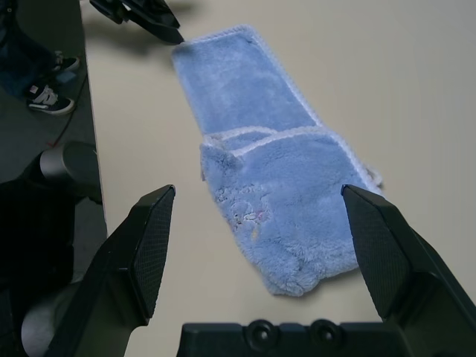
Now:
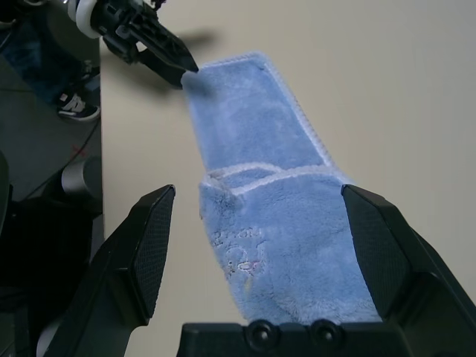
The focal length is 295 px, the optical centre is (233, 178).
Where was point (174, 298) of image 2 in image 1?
[180, 258]
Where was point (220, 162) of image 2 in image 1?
[217, 129]
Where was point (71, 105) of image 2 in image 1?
[43, 98]
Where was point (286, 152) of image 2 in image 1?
[280, 117]
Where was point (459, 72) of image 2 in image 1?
[432, 42]
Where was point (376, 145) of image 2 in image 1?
[363, 108]
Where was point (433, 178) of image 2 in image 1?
[415, 135]
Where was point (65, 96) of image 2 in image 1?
[36, 88]
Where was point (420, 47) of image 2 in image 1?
[397, 20]
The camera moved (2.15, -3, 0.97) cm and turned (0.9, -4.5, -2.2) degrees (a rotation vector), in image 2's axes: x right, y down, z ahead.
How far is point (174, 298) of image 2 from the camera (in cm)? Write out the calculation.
Match in image 1: (180, 258)
Lens distortion: small
With the camera's turn undone = (180, 258) rotated by (-0.9, 4.5, 2.2) degrees = (200, 260)
Parallax in y = 260 - 298 = -38 px
Pixels from centre = 260 - 178 = 82 px
Depth = (focal length · move down - pixels from centre · move ahead) / parallax = (295 · (-3) - 82 · 0.97) / (-38) = (-885 - 79.54) / (-38) = -964.54 / (-38) = 25.4 cm
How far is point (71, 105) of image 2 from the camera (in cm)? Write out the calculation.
Match in image 1: (43, 98)
Lens distortion: small
With the camera's turn undone = (43, 98) rotated by (-0.9, 4.5, 2.2) degrees = (78, 100)
Parallax in x = 78 - 71 = 7 px, too small to triangulate
Estimated depth ≈ 133.3 cm
